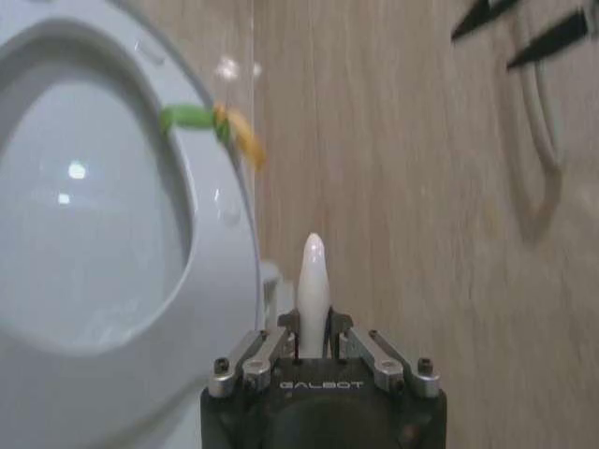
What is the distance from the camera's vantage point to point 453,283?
0.516m

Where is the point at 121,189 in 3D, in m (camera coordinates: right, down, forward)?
(-0.229, -0.037, 0.384)

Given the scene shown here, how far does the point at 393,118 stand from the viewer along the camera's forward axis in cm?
62.6

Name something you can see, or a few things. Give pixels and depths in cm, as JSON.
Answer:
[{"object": "toilet brush", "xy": [313, 290], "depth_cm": 20.4}]

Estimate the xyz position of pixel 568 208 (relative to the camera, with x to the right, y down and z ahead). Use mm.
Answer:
(376, -21, 421)

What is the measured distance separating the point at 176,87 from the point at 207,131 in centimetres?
6.5

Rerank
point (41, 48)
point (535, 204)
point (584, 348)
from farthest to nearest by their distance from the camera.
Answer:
1. point (535, 204)
2. point (584, 348)
3. point (41, 48)

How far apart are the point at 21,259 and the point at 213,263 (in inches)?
7.14

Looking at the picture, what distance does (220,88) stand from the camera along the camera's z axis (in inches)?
35.12

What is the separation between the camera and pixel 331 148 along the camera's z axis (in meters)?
0.735

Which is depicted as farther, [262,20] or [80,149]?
[262,20]

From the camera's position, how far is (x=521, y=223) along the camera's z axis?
17.99 inches

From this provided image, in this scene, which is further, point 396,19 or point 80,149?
point 396,19

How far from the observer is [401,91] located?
0.619 metres

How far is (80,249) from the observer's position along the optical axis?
0.335 m

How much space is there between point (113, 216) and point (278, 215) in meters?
0.503

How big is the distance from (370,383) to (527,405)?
0.452 meters

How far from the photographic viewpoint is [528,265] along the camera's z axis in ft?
1.463
